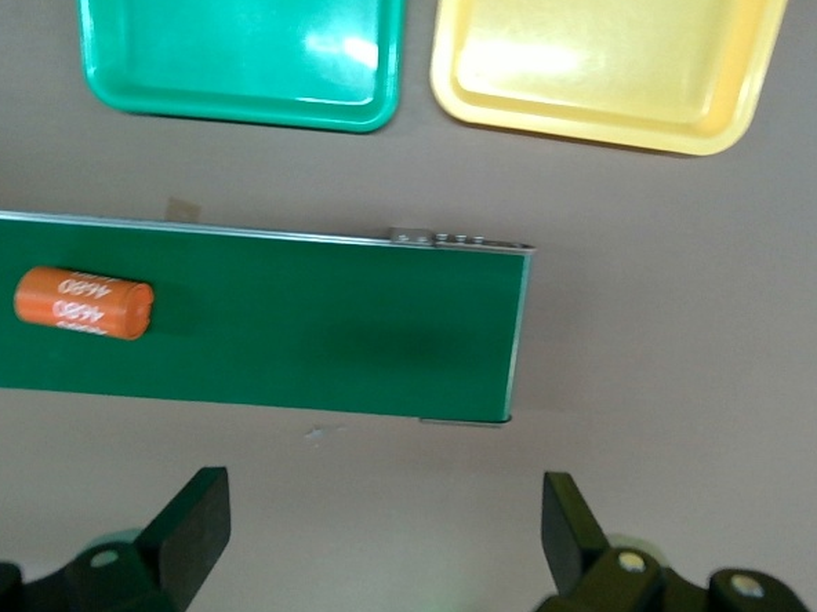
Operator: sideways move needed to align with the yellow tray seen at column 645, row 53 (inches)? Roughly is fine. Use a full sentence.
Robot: The left/right displacement of the yellow tray seen at column 645, row 53 relative to the tool tip is 8 inches right.
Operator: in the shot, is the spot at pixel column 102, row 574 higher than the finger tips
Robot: No.
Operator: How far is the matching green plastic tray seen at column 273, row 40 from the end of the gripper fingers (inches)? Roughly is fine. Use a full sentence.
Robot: The gap between the jaw tips and the matching green plastic tray seen at column 273, row 40 is about 16 inches.
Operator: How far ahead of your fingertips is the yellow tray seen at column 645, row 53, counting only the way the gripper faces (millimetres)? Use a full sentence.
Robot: Looking down the gripper's axis, the fingertips are behind the yellow tray seen at column 645, row 53 by 305 millimetres.
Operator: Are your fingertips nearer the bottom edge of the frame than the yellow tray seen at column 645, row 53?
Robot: Yes.
